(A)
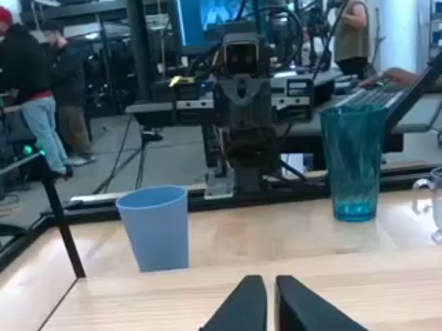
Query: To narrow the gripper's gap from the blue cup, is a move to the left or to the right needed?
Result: Left.
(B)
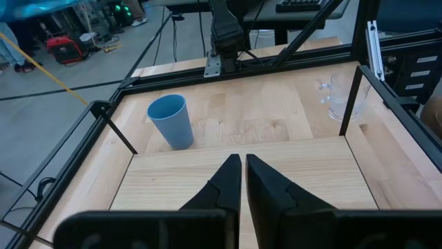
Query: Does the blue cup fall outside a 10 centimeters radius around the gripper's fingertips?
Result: Yes.
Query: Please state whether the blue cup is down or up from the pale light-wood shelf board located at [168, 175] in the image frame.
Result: Up.
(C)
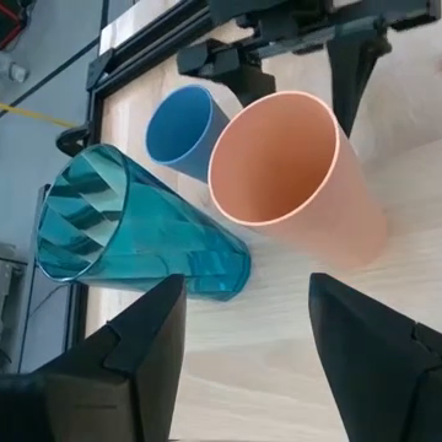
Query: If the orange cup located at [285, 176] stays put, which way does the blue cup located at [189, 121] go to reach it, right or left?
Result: Right.
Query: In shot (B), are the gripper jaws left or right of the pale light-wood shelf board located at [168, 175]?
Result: Right.
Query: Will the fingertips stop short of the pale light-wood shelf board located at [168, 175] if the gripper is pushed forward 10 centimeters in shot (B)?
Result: Yes.
